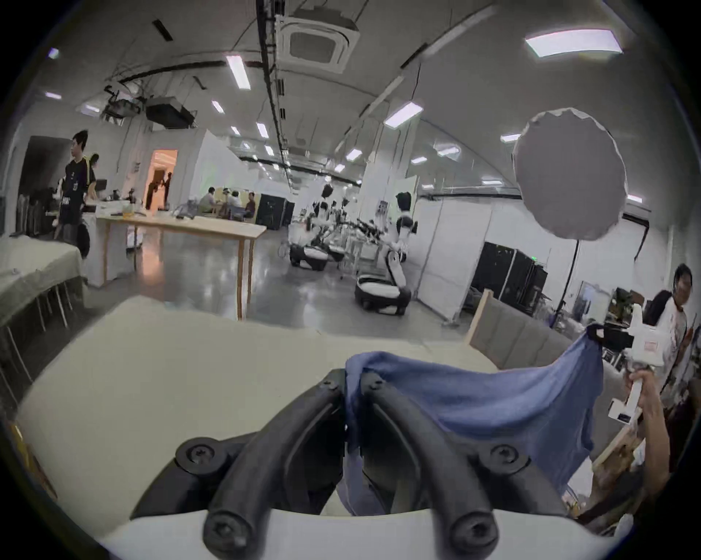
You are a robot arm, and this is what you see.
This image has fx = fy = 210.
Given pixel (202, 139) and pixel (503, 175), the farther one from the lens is pixel (503, 175).
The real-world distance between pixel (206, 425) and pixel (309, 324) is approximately 1.57 m.
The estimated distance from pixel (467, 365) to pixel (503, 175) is 8.95 m.
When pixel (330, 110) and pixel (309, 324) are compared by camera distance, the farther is pixel (330, 110).
